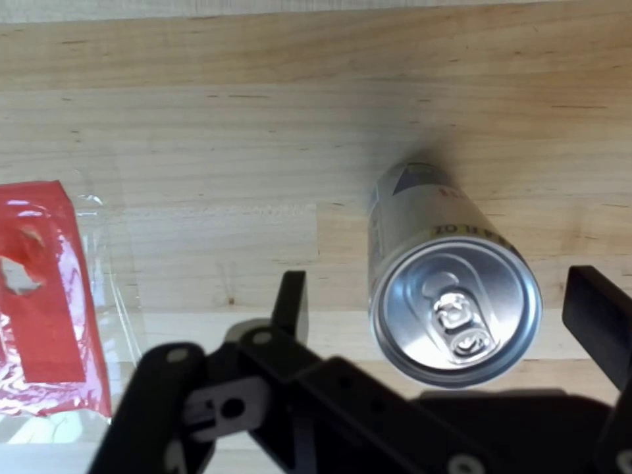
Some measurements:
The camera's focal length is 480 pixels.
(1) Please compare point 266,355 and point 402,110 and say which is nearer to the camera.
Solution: Point 266,355.
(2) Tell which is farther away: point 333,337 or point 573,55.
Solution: Point 333,337.
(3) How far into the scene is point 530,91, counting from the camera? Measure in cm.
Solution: ~24.5 centimetres.
